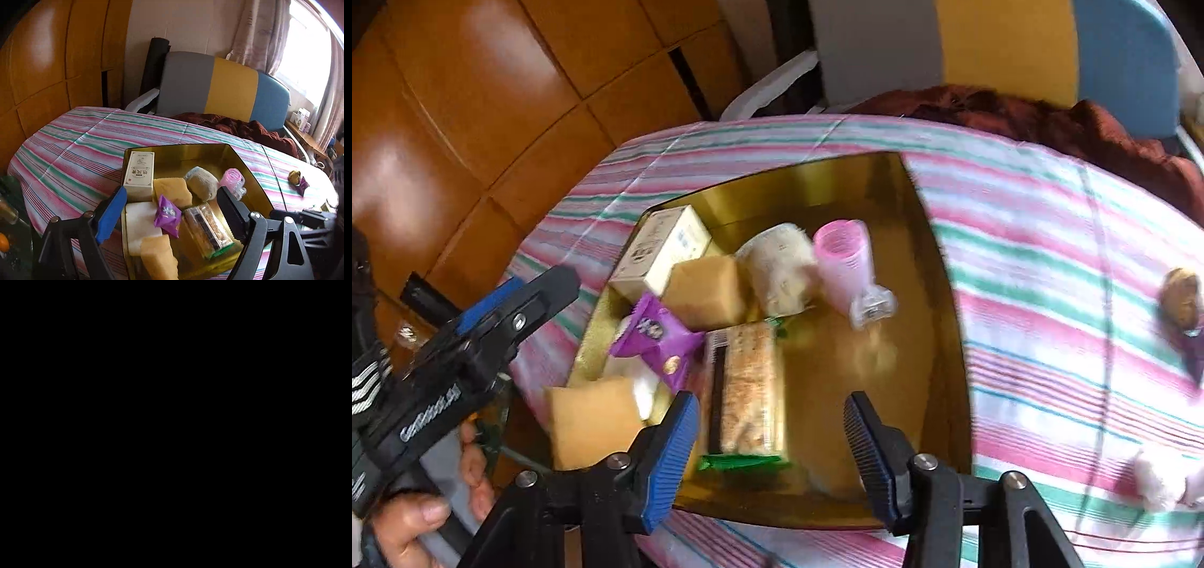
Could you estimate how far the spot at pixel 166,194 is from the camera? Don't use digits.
Twenty-three centimetres
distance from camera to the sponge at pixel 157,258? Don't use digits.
Eleven centimetres
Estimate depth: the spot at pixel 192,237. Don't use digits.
Twenty centimetres
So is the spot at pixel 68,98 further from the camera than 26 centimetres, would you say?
Yes
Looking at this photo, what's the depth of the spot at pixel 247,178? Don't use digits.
Twenty-eight centimetres
